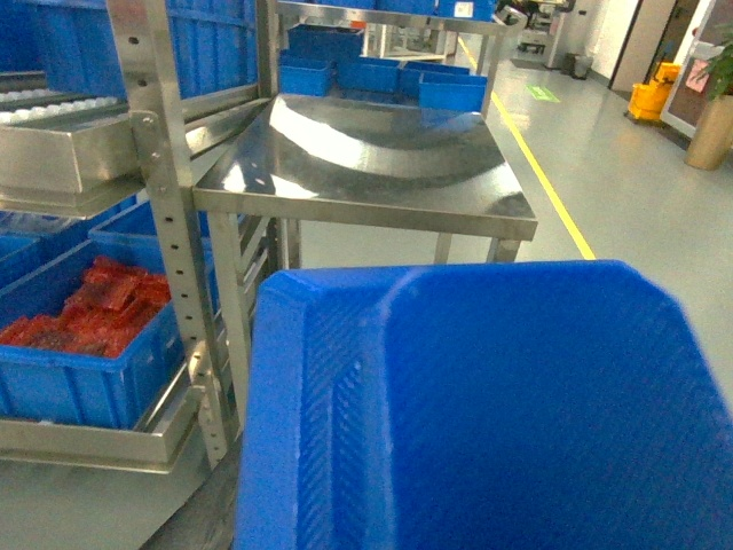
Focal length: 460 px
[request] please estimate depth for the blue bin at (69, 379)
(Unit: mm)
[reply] 784 millimetres
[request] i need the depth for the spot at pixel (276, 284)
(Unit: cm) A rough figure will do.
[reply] 10 centimetres
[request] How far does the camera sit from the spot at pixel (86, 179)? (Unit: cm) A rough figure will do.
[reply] 54 centimetres
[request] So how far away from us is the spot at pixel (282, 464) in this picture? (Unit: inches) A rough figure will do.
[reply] 3 inches
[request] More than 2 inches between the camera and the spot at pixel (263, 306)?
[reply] yes
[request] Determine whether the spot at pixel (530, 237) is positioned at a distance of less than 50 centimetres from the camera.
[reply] no
